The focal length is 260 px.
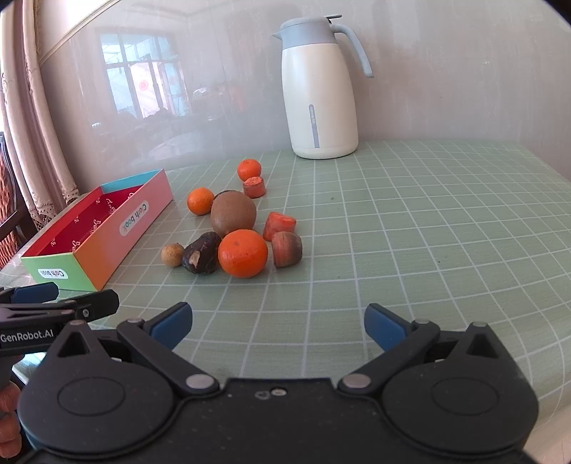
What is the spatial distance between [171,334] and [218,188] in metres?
0.359

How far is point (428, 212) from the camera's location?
0.267m

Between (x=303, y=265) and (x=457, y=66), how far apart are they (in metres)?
0.572

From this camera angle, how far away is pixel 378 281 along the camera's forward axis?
0.202 metres

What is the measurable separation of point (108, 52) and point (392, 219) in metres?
0.787

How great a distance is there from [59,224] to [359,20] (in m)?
0.684

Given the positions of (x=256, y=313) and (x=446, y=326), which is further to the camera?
(x=256, y=313)

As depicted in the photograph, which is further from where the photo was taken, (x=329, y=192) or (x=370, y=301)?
(x=329, y=192)

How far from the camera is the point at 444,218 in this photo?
0.253 m

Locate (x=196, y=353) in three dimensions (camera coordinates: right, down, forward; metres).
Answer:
(-0.059, 0.079, 0.171)

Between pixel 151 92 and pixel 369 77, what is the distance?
50.9 centimetres

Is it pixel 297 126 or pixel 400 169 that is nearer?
pixel 400 169

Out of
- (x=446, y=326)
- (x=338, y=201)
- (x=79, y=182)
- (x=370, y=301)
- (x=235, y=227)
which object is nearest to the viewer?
(x=446, y=326)

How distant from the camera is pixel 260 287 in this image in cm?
22.2

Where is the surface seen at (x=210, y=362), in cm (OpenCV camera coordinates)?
(-4.7, 8.1, 16.3)

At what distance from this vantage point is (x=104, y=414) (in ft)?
0.123

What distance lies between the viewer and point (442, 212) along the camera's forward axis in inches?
10.33

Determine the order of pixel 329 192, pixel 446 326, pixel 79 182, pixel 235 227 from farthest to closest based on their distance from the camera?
pixel 79 182
pixel 329 192
pixel 235 227
pixel 446 326

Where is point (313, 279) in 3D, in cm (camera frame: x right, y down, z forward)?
(2.8, 3.1, 21.9)

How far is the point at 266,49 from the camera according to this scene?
1.494 feet

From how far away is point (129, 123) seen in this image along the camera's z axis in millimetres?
585

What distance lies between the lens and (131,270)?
28.1 centimetres

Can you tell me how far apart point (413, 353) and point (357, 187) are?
1.007 ft
